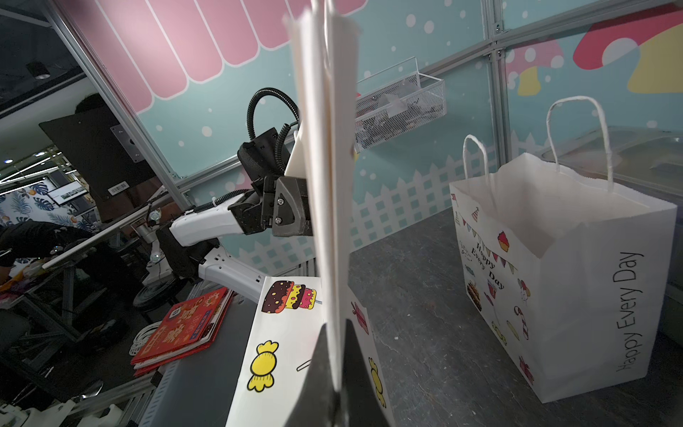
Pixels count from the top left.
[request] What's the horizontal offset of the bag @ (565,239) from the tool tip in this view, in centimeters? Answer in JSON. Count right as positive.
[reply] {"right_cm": 24.6}
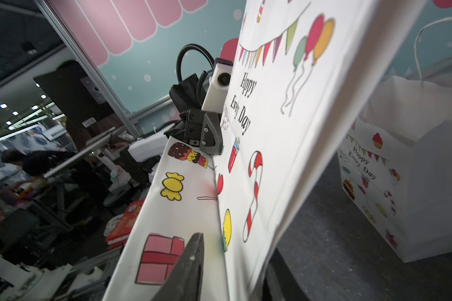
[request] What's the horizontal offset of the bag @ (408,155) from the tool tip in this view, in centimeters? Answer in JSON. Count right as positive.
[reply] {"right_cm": 24.7}
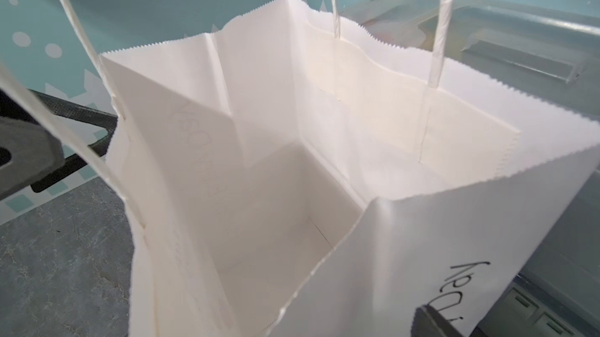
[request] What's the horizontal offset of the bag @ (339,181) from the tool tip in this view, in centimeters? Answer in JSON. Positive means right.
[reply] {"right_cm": 4.0}
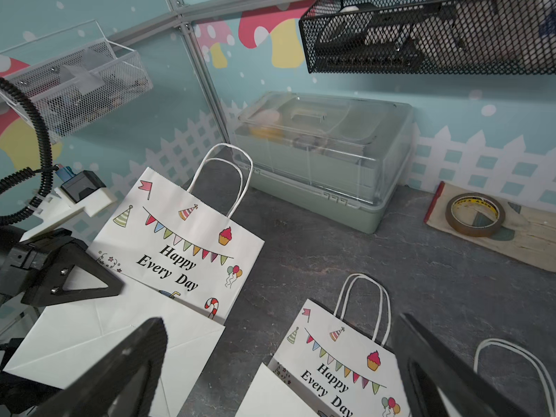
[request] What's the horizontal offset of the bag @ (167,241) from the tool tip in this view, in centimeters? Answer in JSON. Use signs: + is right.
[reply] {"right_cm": -15.4}
